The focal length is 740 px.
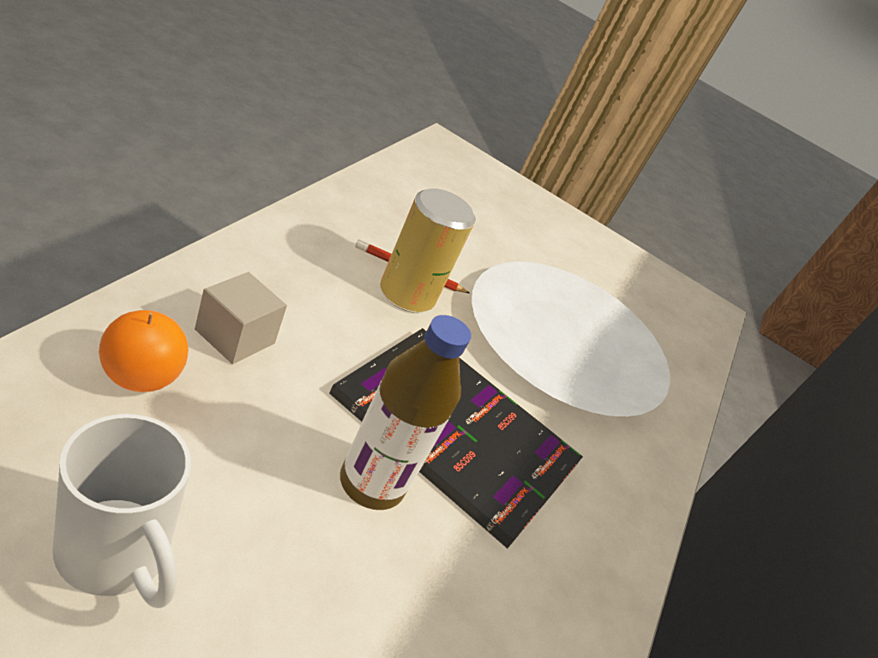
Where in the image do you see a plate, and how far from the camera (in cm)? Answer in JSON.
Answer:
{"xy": [571, 338], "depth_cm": 87.2}

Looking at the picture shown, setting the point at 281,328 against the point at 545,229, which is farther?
the point at 545,229

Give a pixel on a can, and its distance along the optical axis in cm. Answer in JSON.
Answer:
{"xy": [427, 249], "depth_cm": 74.7}

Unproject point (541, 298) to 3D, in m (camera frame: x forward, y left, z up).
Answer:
(0.910, -0.126, 0.037)

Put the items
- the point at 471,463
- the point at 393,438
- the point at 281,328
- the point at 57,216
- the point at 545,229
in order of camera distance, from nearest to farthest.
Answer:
1. the point at 393,438
2. the point at 471,463
3. the point at 281,328
4. the point at 545,229
5. the point at 57,216

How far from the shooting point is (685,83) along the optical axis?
212.9 centimetres

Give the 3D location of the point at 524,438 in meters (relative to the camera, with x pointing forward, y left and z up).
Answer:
(0.705, -0.081, -0.104)

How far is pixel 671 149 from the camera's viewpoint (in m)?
3.45

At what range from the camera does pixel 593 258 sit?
3.437 ft

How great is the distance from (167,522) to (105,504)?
0.292ft

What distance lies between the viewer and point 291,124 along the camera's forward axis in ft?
7.54

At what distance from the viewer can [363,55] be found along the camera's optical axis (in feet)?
9.57

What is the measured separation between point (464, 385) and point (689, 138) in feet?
10.96

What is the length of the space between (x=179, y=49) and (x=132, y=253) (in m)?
1.08

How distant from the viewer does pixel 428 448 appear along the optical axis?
1.838 ft

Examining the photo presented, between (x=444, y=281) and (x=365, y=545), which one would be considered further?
(x=444, y=281)

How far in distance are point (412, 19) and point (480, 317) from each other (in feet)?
9.89

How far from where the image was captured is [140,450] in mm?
485

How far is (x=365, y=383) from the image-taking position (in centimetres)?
68.1
